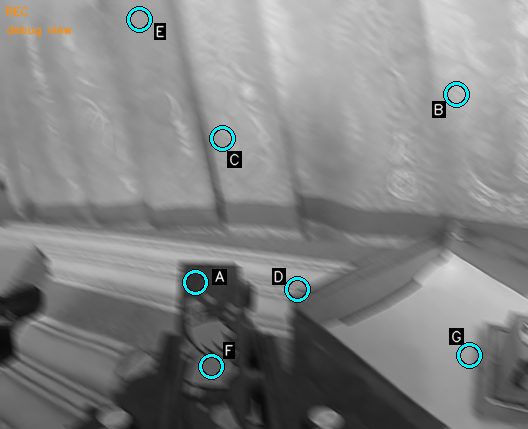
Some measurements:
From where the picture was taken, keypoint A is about 113 mm away.
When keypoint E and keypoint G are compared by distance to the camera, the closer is keypoint G.
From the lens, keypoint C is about 383 mm away.
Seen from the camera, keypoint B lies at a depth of 328 mm.
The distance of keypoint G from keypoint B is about 243 mm.
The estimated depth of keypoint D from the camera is 322 mm.
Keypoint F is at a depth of 93 mm.
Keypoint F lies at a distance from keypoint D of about 234 mm.
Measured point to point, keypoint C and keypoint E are 158 mm apart.
